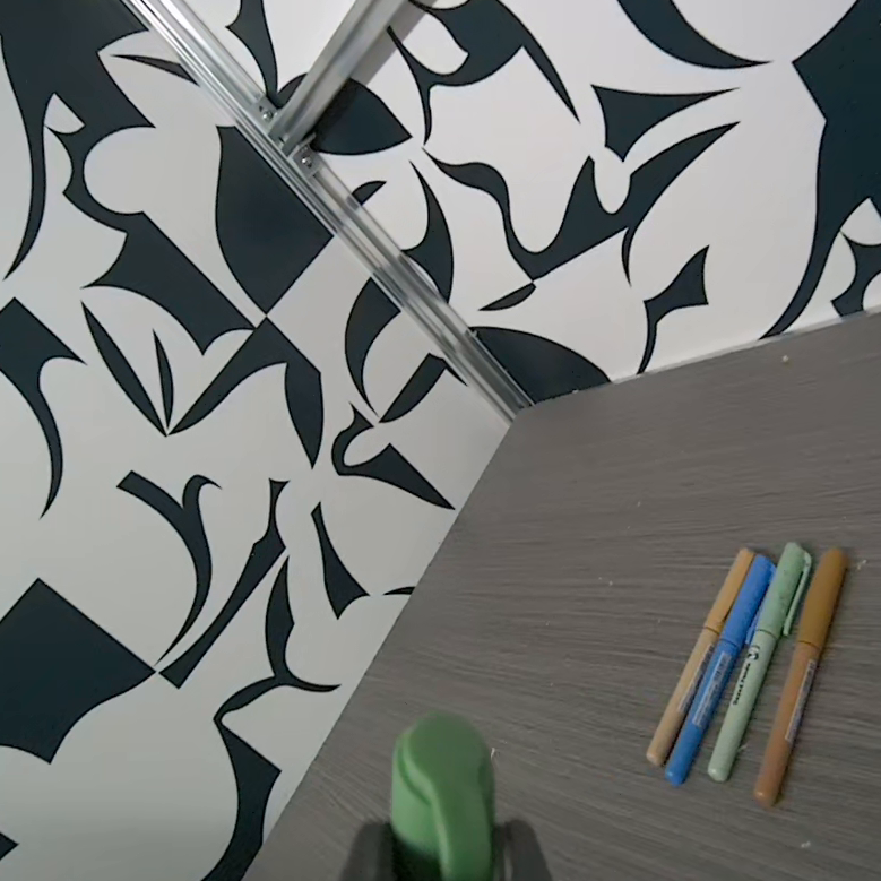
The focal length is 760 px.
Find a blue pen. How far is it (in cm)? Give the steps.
Pixel: (766, 570)
Opposite edges: (672, 783), (768, 558)
Size in pixels = sqrt((768 - 672)^2 + (783 - 558)^2) = 245 px
Actual size ≈ 13.6 cm
Depth = focal length * actual size / size in pixels = 760 * 13.6 / 245 = 42.2 cm
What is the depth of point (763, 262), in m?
0.631
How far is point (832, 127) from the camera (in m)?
0.526
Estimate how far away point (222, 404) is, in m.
0.789
